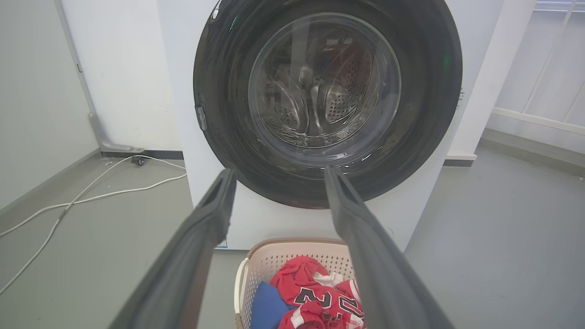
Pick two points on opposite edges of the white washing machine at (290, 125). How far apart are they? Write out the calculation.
Real span ≈ 59.6 cm
Edges: (178, 125), (457, 125)
Apparent span = 457 − 178 = 279 px
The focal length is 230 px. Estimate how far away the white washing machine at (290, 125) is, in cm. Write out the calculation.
Depth = focal length × real span ÷ apparent span = 230 × 59.6 ÷ 279 = 49.1 cm
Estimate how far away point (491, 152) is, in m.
1.377
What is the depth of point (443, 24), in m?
0.350
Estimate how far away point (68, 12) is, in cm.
86.0
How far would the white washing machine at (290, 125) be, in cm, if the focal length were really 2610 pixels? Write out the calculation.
Depth = focal length × real span ÷ apparent span = 2610 × 59.6 ÷ 279 = 557.5 cm
